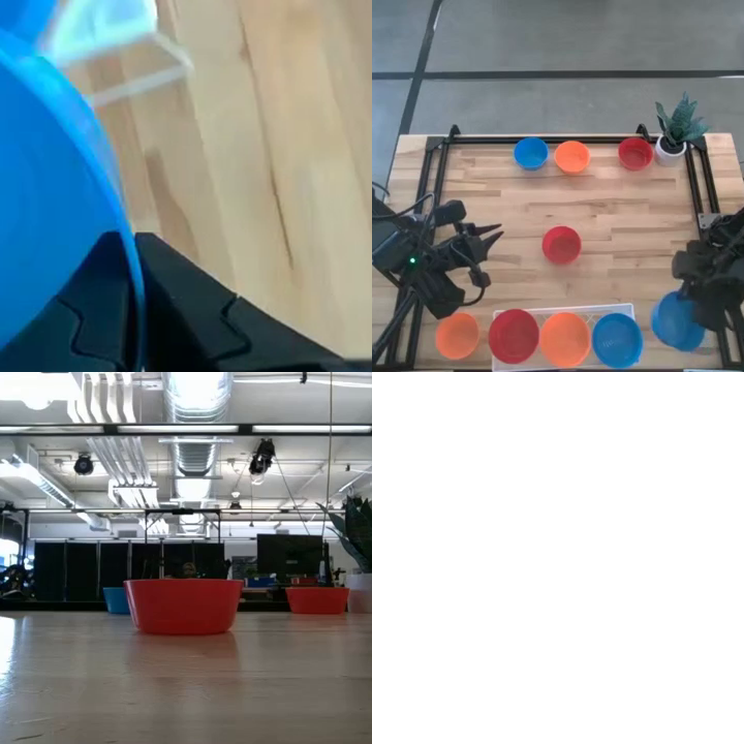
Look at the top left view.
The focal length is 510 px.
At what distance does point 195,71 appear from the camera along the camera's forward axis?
14.44 inches

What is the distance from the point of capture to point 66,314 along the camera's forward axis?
7.0cm

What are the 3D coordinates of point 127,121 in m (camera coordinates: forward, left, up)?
(0.376, 0.044, 0.048)

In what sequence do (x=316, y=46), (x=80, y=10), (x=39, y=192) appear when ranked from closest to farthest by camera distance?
(x=39, y=192), (x=80, y=10), (x=316, y=46)

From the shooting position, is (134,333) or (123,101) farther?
(123,101)

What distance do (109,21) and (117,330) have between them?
7.21 inches

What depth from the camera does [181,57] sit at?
0.368 meters

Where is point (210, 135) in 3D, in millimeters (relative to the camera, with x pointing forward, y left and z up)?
(368, -16, 35)

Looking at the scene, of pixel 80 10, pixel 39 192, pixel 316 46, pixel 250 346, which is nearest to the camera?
pixel 250 346

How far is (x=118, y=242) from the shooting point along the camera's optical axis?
0.101 metres

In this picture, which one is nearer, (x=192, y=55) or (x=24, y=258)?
(x=24, y=258)

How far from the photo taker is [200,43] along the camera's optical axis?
365mm

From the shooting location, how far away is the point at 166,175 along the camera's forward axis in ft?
1.229

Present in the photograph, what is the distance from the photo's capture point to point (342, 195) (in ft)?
1.168

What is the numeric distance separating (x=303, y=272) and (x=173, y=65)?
0.551ft

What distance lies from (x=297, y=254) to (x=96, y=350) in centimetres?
31.4

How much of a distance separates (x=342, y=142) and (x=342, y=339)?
130mm

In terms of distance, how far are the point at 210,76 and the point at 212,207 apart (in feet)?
0.303

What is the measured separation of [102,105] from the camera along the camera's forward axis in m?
0.378

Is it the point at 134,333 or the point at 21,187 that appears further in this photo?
the point at 21,187

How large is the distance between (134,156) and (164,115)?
0.037m

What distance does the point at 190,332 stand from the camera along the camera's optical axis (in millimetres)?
71

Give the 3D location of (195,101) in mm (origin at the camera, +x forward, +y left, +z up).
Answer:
(368, -5, 60)
